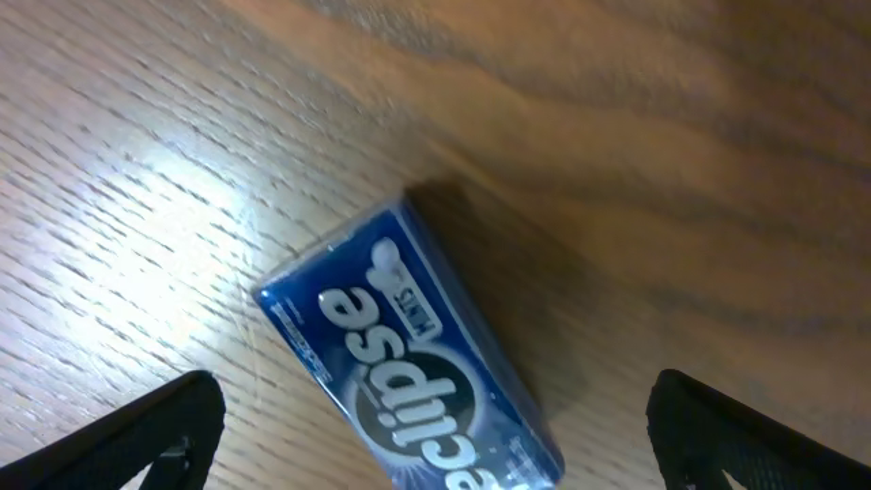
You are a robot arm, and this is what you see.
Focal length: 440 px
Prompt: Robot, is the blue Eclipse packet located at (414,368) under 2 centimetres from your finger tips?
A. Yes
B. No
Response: A.

